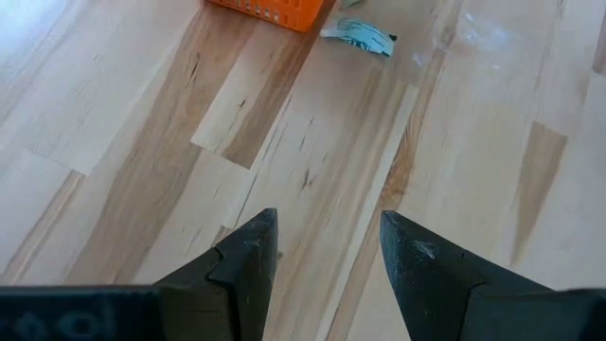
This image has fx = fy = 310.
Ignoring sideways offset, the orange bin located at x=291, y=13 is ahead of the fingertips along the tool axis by 144mm.
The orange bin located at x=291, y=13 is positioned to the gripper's left.
